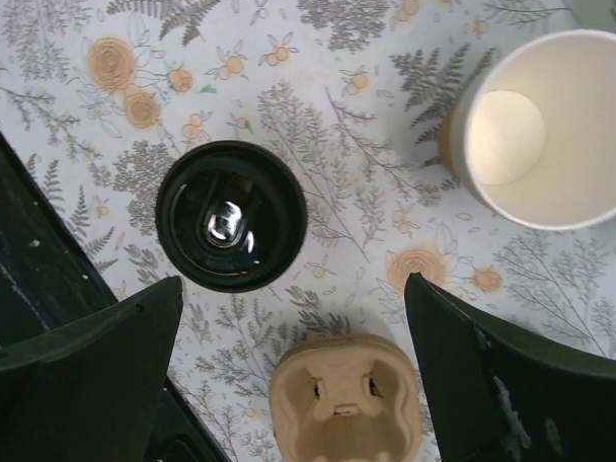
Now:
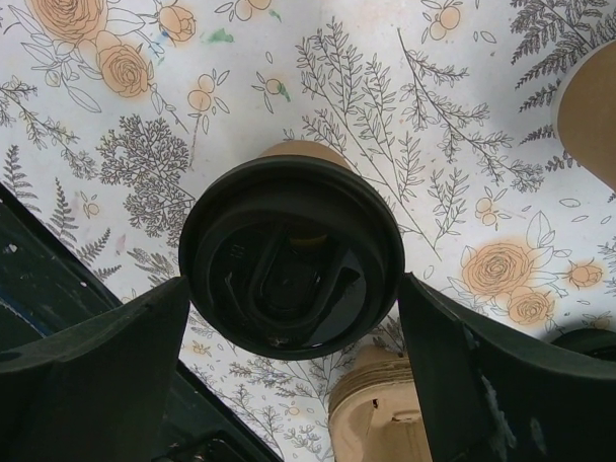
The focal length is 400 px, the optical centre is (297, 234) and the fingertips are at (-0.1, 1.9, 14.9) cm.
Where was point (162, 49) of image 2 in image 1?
[168, 96]
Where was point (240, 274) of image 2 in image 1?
[192, 210]
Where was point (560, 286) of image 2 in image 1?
[469, 290]
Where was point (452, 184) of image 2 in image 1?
[372, 199]
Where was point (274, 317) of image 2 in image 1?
[211, 245]
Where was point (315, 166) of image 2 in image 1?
[259, 152]
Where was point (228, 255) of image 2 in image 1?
[187, 200]
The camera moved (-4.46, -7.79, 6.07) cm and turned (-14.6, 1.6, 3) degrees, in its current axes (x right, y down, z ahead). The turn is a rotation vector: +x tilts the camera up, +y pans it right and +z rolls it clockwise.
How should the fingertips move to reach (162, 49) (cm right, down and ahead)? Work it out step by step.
In image 1: (168, 96)
Lens distortion: small
With the camera's turn undone = (168, 96) rotated by (14.6, -1.6, -3) degrees = (126, -26)
Shift in y = -26 − 49 = -75 px
Pixels from centre = -26 − 234 = -260 px
Depth = (focal length × move down − pixels from centre × move ahead) ÷ shift = (400 × (-7.79) − (-260) × 6.07) ÷ (-75) = (-3116 − (-1578.2)) ÷ (-75) = -1537.8 ÷ (-75) = 20.5 cm
Right of the camera = (x − centre x) × depth ÷ focal length = (162 − 297) × 20.5 ÷ 400 = -6.9 cm
Down from the camera = (y − centre y) × depth ÷ focal length = (49 − 234) × 20.5 ÷ 400 = -9.5 cm
Offset = (right, down, depth) − fingertips = (-6.9, -9.5, 20.5) − (-0.1, 1.9, 14.9) = (-6.8, -11.4, 5.6) cm
Is that point where the fingertips would close? no
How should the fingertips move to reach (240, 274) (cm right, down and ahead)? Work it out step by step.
In image 1: (192, 210)
Lens distortion: small
With the camera's turn undone = (192, 210) rotated by (14.6, -1.6, -3) degrees = (171, 109)
Shift in y = 109 − 274 = -165 px
Pixels from centre = 109 − 234 = -125 px
Depth = (focal length × move down − pixels from centre × move ahead) ÷ shift = (400 × (-7.79) − (-125) × 6.07) ÷ (-165) = (-3116 − (-758.75)) ÷ (-165) = -2357.25 ÷ (-165) = 14.3 cm
Right of the camera = (x − centre x) × depth ÷ focal length = (240 − 297) × 14.3 ÷ 400 = -2.0 cm
Down from the camera = (y − centre y) × depth ÷ focal length = (274 − 234) × 14.3 ÷ 400 = 1.4 cm
Offset = (right, down, depth) − fingertips = (-2.0, 1.4, 14.3) − (-0.1, 1.9, 14.9) = (-1.9, -0.5, -0.6) cm
Is that point where the fingertips would close? yes
